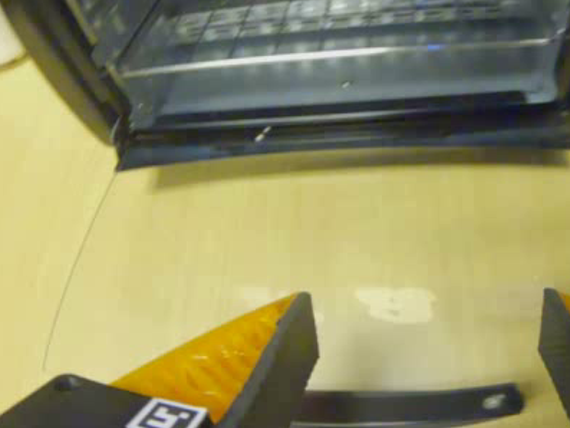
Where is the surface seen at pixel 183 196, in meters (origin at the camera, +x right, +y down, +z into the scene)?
(-0.067, -0.011, 0.304)

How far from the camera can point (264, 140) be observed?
0.268 m

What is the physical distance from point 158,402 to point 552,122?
0.238 m

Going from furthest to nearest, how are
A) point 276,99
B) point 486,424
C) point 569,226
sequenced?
point 276,99 > point 569,226 > point 486,424

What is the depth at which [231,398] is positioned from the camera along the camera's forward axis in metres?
0.100

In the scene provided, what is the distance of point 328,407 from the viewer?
0.683 ft

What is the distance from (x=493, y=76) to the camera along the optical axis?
0.227 metres

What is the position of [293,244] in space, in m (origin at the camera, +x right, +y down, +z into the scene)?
(0.004, 0.020, 0.266)

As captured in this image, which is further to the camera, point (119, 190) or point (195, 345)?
point (119, 190)

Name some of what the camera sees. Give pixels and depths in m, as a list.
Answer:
- door handle [407, 407]: 0.196 m

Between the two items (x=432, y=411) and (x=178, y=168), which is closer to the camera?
(x=432, y=411)

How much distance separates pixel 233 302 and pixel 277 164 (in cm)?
10.1

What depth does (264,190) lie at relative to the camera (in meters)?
0.288

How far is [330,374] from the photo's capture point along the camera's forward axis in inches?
8.92

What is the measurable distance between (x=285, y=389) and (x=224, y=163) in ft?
0.685

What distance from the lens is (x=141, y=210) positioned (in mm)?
308

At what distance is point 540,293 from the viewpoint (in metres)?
0.211

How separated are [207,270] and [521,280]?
0.566 feet
